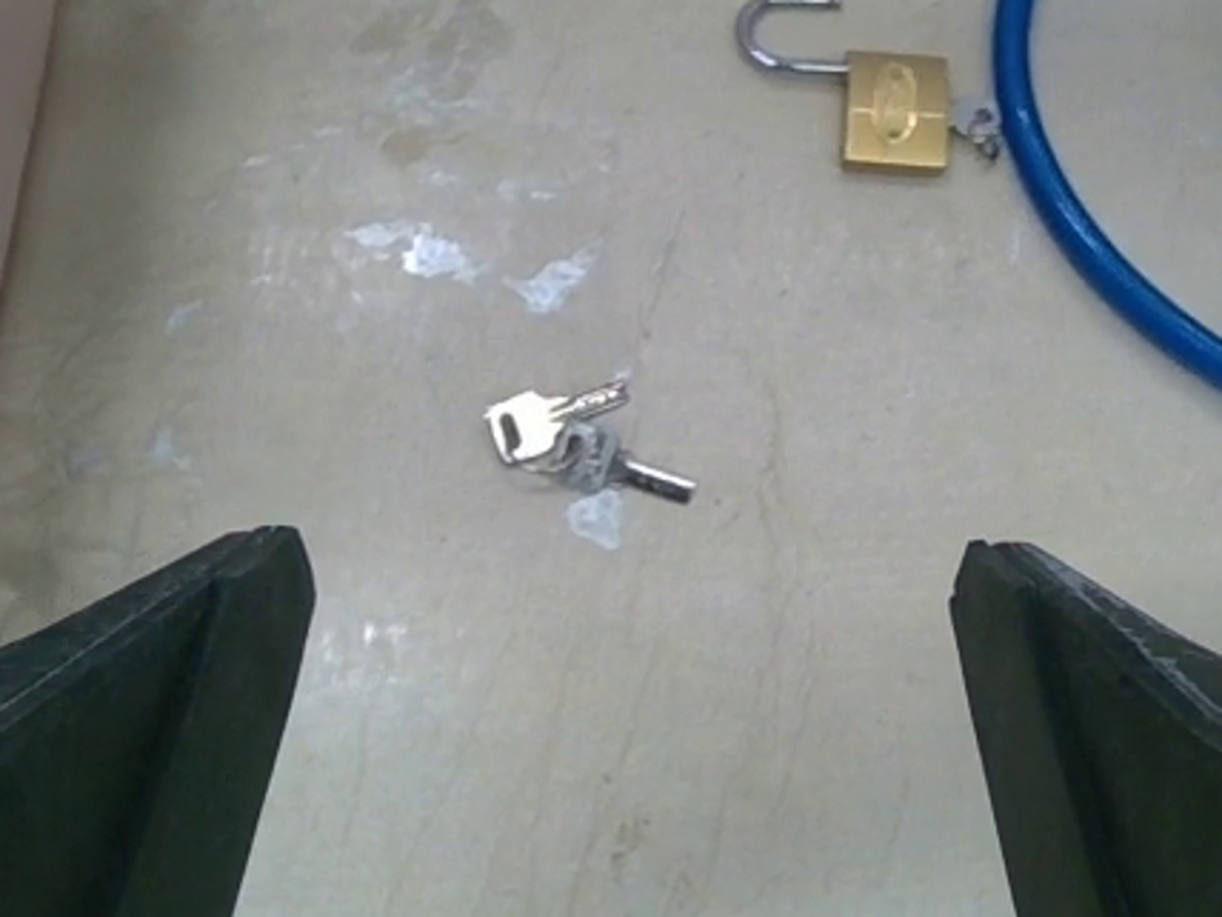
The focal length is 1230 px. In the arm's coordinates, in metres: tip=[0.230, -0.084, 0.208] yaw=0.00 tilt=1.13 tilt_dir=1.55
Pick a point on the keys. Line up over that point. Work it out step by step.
Keys: at (546, 438)
Going straight down, the gripper lands at: (626, 651)
Error right in the picture ≈ -0.024 m
Error up in the picture ≈ 0.058 m
Picture right, in the arm's axes = (cos(yaw), sin(yaw)) = (cos(0.00), sin(0.00)) = (1.000, 0.000)
Picture up, in the arm's axes = (-sin(yaw), cos(yaw)) = (0.000, 1.000)
Move = error right × picture right + error up × picture up = -0.024 × (1.000, 0.000) + 0.058 × (0.000, 1.000) = (-0.024, 0.058) m
New position = tip + move = (0.230, -0.084) + (-0.024, 0.058) = (0.206, -0.026) m
Distance to move = √((-0.024)² + 0.058²) = 0.063 m
Lined up to begin with (within 0.02 m)? 0.063 ≥ 0.02, so no
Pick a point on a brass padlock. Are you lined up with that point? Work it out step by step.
Brass padlock: at (895, 115)
Going straight down, the gripper lands at: (626, 651)
Error right in the picture ≈ 0.078 m
Error up in the picture ≈ 0.159 m
Picture right, in the arm's axes = (cos(yaw), sin(yaw)) = (cos(0.00), sin(0.00)) = (1.000, 0.000)
Picture up, in the arm's axes = (-sin(yaw), cos(yaw)) = (0.000, 1.000)
Move = error right × picture right + error up × picture up = 0.078 × (1.000, 0.000) + 0.159 × (0.000, 1.000) = (0.078, 0.159) m
New position = tip + move = (0.230, -0.084) + (0.078, 0.159) = (0.308, 0.075) m
Distance to move = √(0.078² + 0.159²) = 0.177 m
Lined up (within 0.02 m)? 0.177 ≥ 0.02, so no
